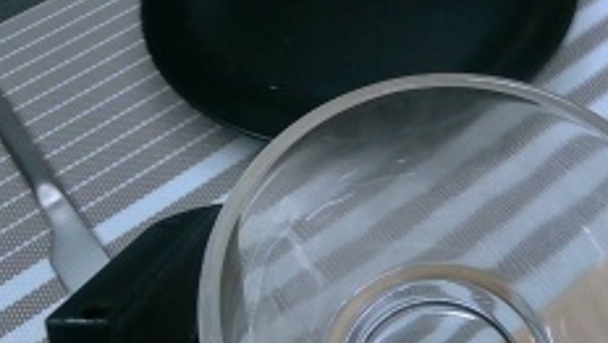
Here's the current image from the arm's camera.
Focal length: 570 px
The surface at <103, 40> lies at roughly 32.8 cm from the camera.
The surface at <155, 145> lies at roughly 28.5 cm from the camera.
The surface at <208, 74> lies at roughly 28.1 cm from the camera.
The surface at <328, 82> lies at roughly 27.6 cm from the camera.
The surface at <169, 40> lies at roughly 28.9 cm from the camera.
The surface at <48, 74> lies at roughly 32.2 cm from the camera.
